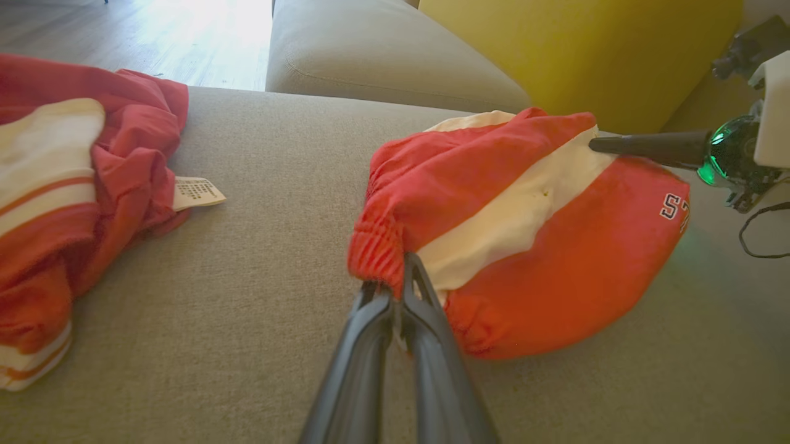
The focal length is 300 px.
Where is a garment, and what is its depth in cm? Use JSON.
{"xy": [539, 221], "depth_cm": 15.5}
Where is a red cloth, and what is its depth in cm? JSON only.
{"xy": [58, 250], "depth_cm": 11.4}
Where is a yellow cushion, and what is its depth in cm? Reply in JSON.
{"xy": [610, 57], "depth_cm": 59.1}
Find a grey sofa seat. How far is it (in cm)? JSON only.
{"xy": [363, 50], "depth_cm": 59.9}
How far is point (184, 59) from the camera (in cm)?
123.7
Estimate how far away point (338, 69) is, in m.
0.546
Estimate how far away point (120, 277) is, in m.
0.143
